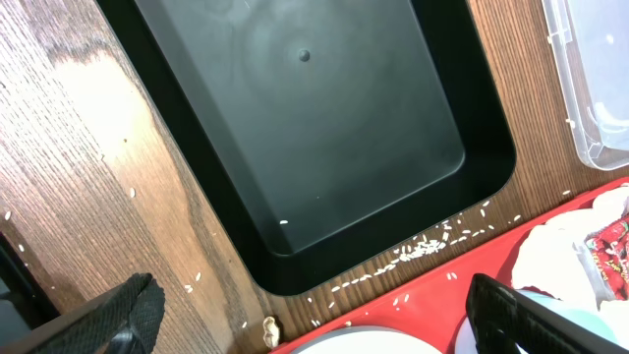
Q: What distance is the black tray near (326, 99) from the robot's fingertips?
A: 6.1 in
